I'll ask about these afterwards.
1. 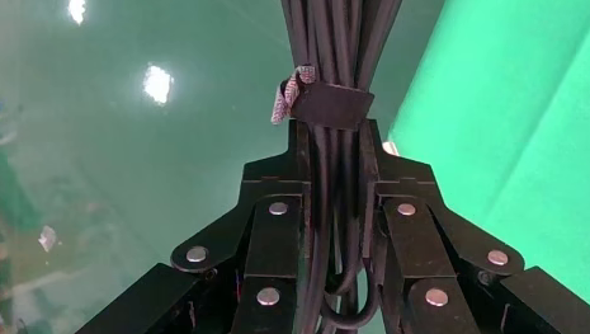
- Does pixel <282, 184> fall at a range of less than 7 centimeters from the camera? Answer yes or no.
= no
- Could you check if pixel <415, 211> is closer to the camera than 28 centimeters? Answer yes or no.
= yes
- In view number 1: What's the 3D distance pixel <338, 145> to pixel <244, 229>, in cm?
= 4.3
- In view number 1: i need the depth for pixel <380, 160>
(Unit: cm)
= 14.4
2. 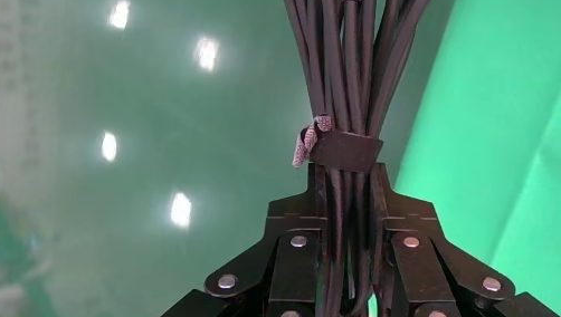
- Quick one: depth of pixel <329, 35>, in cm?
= 13.7
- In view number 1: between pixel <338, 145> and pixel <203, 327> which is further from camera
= pixel <338, 145>
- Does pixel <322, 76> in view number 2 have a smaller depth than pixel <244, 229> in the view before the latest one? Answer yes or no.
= no
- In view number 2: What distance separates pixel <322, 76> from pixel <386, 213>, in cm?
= 4.6
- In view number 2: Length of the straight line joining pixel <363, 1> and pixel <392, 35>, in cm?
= 1.4
